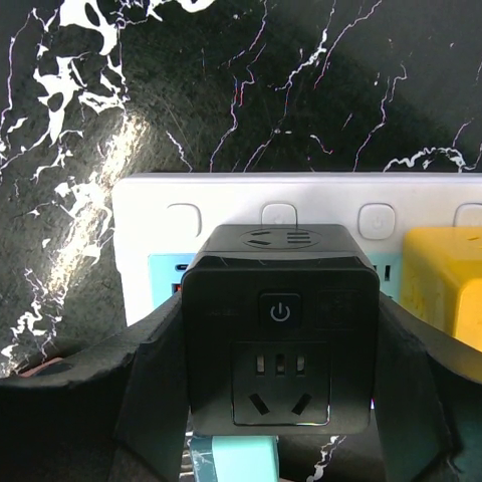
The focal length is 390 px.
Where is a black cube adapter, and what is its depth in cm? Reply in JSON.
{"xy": [280, 298], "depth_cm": 12.0}
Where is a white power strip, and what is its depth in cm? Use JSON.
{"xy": [167, 213], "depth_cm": 17.0}
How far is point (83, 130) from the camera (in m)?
0.188
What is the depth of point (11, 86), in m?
0.183
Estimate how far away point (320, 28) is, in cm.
17.6
